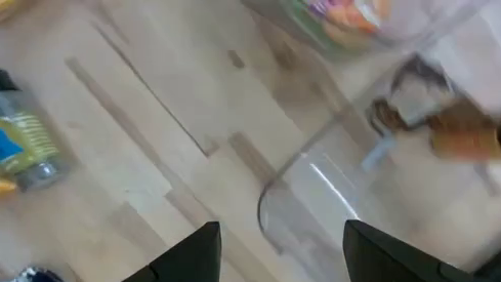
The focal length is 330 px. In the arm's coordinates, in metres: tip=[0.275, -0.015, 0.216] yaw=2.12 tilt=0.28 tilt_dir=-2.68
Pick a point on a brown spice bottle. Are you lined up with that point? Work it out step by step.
Brown spice bottle: at (491, 133)
Going straight down, the gripper lands at: (263, 184)
Offset right in the picture ≈ 0.176 m
Offset up in the picture ≈ 0.047 m
Picture right, in the arm's axes = (cos(yaw), sin(yaw)) = (cos(2.12), sin(2.12)) = (-0.522, 0.853)
Picture up, in the arm's axes = (-sin(yaw), cos(yaw)) = (-0.853, -0.522)
Move = offset right × picture right + offset up × picture up = 0.176 × (-0.522, 0.853) + 0.047 × (-0.853, -0.522) = (-0.132, 0.126) m
Target = tip + move = (0.275, -0.015) + (-0.132, 0.126) = (0.143, 0.111) m
Length of the move = √((-0.132)² + 0.126²) = 0.182 m
Lined up (within 0.02 m)? 0.182 ≥ 0.02, so no
